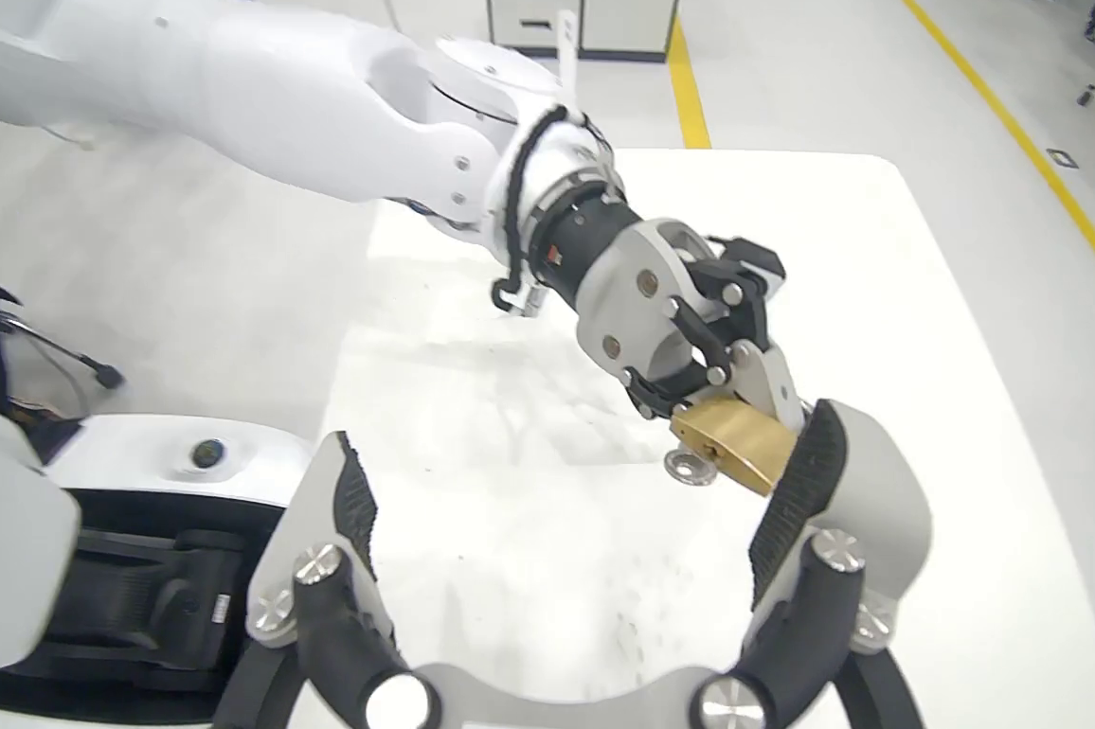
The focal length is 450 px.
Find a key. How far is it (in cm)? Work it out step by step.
Pixel: (689, 469)
Opposite edges: (666, 455), (712, 482)
Apparent size = √((712 − 666)² + (482 − 455)²) = 53 px
Real size ≈ 2.2 cm
Depth = focal length × real size ÷ apparent size = 450 × 2.2 ÷ 53 = 18.7 cm
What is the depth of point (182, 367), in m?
1.255
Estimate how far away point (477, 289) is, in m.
0.441
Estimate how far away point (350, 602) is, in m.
0.075
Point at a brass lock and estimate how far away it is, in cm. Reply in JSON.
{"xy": [735, 446], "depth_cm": 16.6}
